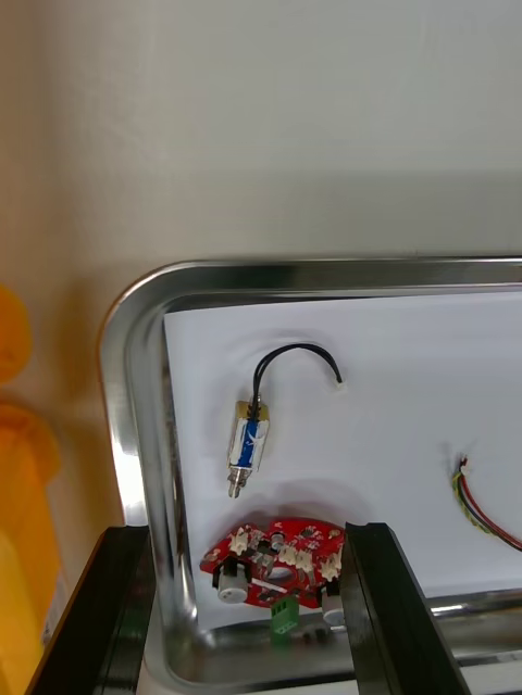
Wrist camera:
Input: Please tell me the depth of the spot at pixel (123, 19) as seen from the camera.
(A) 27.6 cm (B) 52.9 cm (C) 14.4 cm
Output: C
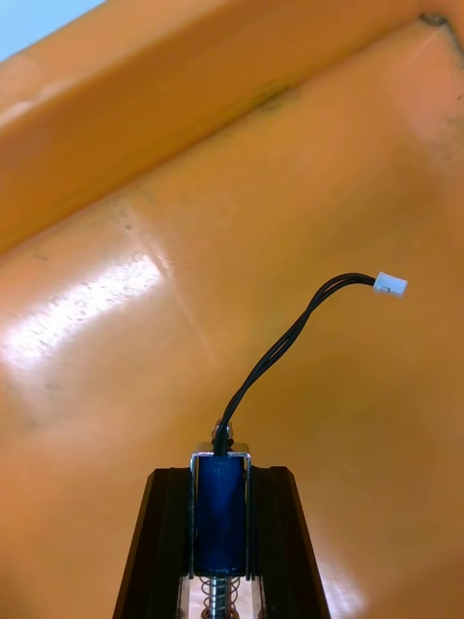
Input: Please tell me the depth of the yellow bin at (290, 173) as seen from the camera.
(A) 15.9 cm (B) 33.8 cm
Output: A
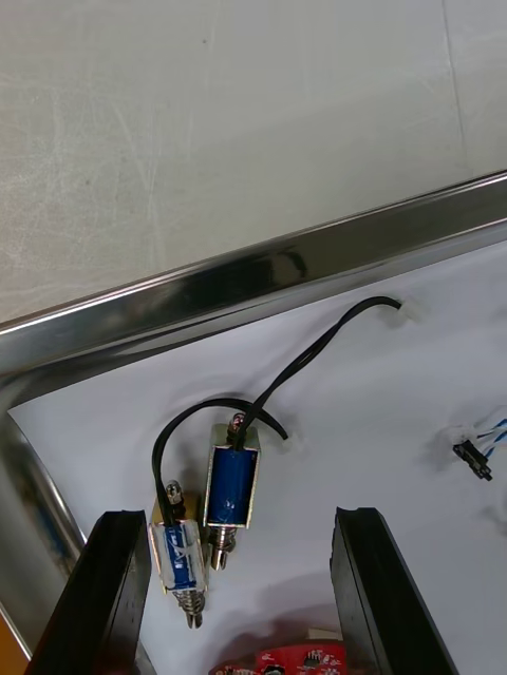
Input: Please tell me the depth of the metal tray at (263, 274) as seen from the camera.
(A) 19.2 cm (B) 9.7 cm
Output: B
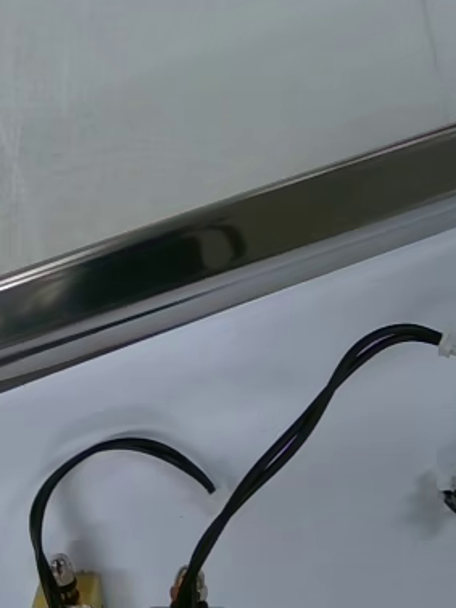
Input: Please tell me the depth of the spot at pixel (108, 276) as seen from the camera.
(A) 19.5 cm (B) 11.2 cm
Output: B
